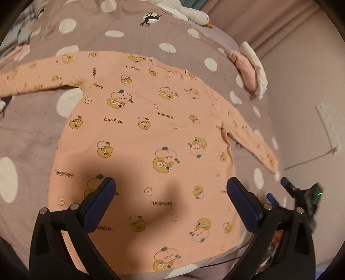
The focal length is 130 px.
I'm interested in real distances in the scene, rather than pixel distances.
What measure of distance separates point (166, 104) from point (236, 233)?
330mm

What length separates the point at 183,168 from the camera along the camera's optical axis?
22.5 centimetres

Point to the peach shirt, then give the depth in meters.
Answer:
(146, 137), 0.214 meters

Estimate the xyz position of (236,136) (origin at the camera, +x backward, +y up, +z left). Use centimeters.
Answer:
(-35.2, 1.3, -18.6)

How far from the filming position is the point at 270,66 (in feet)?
3.121

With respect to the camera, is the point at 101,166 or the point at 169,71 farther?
the point at 169,71

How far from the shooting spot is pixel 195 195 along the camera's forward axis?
214 millimetres

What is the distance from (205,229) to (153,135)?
19.3cm

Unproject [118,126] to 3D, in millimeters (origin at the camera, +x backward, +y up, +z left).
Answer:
(-197, 23, 87)

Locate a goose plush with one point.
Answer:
(193, 15)

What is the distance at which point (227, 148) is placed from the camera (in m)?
0.304

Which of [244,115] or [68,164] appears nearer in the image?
[68,164]

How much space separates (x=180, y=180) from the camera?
0.212m

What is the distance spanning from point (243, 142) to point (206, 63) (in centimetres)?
34.7

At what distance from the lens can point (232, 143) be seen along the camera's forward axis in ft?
1.097

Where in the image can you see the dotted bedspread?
[32, 133]

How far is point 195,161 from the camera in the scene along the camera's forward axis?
9.59 inches

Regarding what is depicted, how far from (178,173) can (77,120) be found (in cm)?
18.5

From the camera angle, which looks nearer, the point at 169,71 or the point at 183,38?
the point at 169,71

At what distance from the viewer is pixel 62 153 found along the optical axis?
136 millimetres
